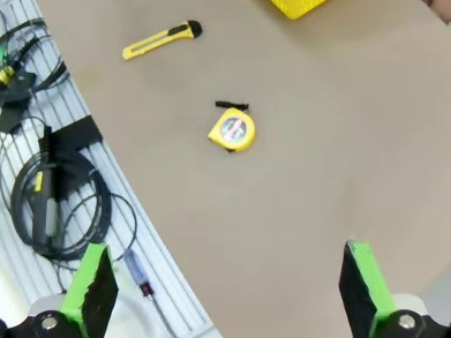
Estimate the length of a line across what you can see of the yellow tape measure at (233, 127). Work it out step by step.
True size ≈ 6.8 cm
Endpoints: (228, 148), (239, 105)
Size in pixels = √((239 − 228)² + (148 − 105)²) = 44 px
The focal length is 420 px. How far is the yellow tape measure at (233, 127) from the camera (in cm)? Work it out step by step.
Distance from the camera = focal length × true size / size in pixels = 420 × 6.8 / 44 = 64.9 cm
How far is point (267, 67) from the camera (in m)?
0.67
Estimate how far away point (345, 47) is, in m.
0.66
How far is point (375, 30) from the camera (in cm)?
66.7
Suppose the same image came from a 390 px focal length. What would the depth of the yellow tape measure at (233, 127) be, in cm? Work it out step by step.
Distance from the camera = focal length × true size / size in pixels = 390 × 6.8 / 44 = 60.3 cm
